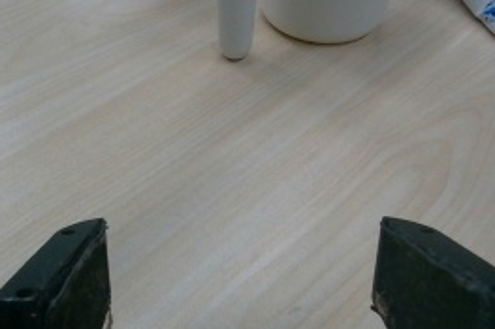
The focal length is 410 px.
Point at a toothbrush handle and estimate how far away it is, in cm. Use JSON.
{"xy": [236, 21], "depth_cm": 19.4}
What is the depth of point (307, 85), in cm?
20.6
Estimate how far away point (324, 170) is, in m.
0.172
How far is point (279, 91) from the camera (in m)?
0.203
